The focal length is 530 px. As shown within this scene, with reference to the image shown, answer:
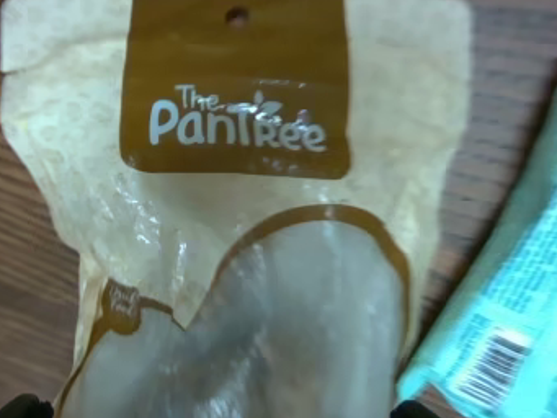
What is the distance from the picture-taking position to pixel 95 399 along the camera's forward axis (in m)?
0.164

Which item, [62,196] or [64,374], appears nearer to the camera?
[62,196]

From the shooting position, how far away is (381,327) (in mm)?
171

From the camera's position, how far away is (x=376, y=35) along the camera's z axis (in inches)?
6.74

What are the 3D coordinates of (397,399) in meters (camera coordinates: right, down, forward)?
(0.041, 0.067, 0.186)

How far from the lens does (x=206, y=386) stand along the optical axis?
0.536 ft

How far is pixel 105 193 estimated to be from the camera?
0.540ft

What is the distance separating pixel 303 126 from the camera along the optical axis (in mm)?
158

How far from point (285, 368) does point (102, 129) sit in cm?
9.4

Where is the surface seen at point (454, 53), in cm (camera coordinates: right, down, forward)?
(5.6, -5.0, 17.8)

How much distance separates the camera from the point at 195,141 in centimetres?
15.5

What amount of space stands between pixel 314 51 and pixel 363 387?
106 mm

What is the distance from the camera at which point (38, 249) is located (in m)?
0.198

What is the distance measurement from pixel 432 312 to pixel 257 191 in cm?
8.1

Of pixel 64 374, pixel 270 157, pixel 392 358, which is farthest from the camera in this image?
pixel 64 374

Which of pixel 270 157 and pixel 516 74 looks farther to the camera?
pixel 516 74

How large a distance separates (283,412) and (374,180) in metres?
0.078

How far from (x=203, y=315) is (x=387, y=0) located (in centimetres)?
11.8

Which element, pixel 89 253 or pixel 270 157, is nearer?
pixel 270 157

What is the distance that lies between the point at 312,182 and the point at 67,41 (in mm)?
89

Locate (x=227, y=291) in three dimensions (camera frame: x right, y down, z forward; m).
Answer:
(-0.016, 0.026, 0.164)

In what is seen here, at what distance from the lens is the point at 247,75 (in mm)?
158

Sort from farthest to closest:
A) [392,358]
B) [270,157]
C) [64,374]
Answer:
[64,374], [392,358], [270,157]
